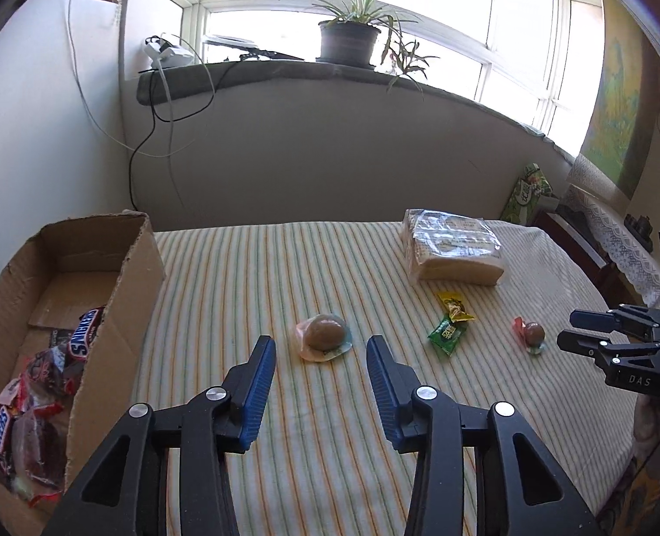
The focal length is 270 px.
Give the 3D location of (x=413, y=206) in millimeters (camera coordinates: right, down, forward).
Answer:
(239, -177, 733)

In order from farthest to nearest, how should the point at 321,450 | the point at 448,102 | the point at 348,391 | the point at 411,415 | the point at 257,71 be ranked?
the point at 448,102
the point at 257,71
the point at 348,391
the point at 321,450
the point at 411,415

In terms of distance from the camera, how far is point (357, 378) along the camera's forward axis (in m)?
0.174

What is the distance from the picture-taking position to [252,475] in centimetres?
11.3

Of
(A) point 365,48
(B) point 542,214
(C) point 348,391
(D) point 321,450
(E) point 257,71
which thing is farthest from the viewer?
(B) point 542,214

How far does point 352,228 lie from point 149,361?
0.245 m

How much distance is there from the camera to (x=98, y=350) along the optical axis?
96 millimetres

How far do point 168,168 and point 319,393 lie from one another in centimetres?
54.9

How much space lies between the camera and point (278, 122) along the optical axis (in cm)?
49.8

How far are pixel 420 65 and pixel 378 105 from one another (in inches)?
6.63

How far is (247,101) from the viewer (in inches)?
17.76

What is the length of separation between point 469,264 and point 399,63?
391mm

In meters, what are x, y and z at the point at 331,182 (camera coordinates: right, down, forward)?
(0.003, -0.204, 0.618)

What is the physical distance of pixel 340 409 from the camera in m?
0.155

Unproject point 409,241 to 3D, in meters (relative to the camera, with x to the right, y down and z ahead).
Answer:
(0.081, -0.028, 0.266)

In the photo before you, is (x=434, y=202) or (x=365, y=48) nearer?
(x=365, y=48)

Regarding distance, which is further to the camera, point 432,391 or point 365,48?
point 365,48

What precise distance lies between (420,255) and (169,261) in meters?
0.243

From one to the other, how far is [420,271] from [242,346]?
16.9cm

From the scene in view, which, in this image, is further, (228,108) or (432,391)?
(228,108)

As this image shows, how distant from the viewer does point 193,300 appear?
20.1 centimetres

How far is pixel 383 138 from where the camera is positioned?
1.897 feet

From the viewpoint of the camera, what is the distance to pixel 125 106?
370 millimetres
